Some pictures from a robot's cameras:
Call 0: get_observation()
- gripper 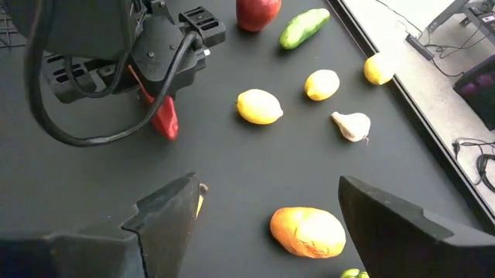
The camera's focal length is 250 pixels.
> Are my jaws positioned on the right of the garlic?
No
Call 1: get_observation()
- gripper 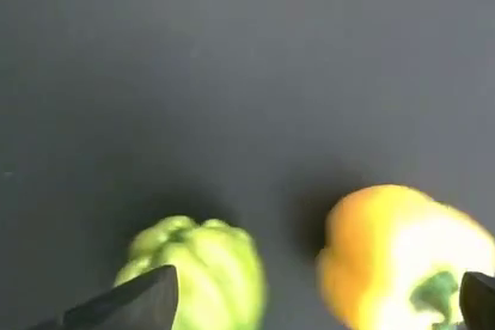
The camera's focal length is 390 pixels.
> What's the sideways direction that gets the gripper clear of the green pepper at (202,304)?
right
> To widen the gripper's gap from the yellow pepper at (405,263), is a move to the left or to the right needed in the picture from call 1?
left
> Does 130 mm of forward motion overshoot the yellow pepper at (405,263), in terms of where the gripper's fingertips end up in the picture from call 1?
Yes
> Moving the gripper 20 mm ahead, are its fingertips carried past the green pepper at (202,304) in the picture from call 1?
No
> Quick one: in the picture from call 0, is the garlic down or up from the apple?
down
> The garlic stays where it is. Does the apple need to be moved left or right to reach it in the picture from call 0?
right
